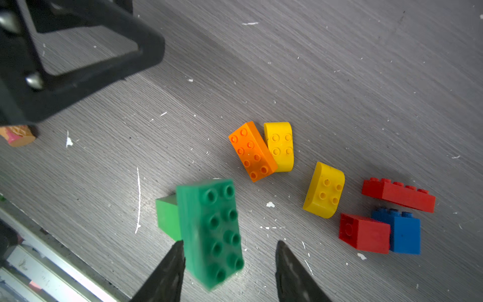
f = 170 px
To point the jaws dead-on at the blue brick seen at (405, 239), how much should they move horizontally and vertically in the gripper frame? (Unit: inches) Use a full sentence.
The in-plane displacement from the gripper axis to the blue brick seen at (405, 239) amounts to 7.8 inches to the right and 3.2 inches down.
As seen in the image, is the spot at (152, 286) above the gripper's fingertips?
No.
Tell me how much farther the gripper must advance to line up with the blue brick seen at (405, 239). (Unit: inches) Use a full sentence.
The approach-axis offset between the TCP and the blue brick seen at (405, 239) is 2.8 inches.
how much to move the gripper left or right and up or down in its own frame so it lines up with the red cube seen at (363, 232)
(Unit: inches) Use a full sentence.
The alignment correction needed for the red cube seen at (363, 232) in the gripper's frame is 5.9 inches to the right and 3.0 inches down.
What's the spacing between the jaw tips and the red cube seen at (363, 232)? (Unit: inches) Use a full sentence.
The gap from the gripper tips to the red cube seen at (363, 232) is around 7.2 inches.
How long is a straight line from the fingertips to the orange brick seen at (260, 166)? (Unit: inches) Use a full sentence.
From the end effector fingertips to the orange brick seen at (260, 166) it is 4.6 inches.
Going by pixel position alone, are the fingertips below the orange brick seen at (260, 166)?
Yes.
